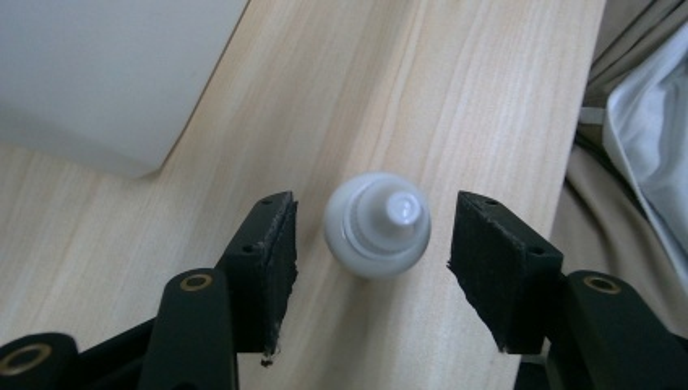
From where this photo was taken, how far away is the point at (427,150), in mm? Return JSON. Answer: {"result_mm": 155}
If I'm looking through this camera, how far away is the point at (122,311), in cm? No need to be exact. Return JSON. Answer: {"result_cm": 14}
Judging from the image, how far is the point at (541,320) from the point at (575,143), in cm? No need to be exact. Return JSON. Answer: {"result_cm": 24}
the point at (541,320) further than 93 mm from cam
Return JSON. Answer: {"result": false}
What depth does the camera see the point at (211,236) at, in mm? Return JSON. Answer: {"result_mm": 146}
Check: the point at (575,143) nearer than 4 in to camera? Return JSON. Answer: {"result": false}
